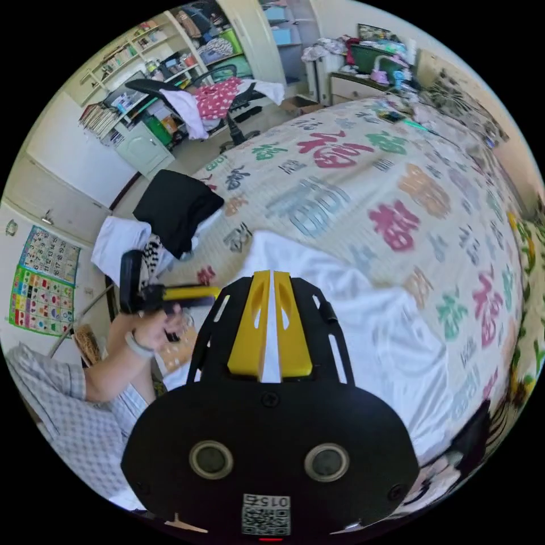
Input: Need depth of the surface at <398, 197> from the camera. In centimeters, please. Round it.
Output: Approx. 28cm.
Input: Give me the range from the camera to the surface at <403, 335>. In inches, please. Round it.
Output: Approx. 8in.
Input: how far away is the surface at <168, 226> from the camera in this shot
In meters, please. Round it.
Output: Approx. 0.31m.
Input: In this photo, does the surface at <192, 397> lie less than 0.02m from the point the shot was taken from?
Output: No.
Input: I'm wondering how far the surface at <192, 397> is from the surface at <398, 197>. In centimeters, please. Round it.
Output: Approx. 47cm.
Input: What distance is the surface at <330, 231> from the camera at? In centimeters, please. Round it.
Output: Approx. 30cm.
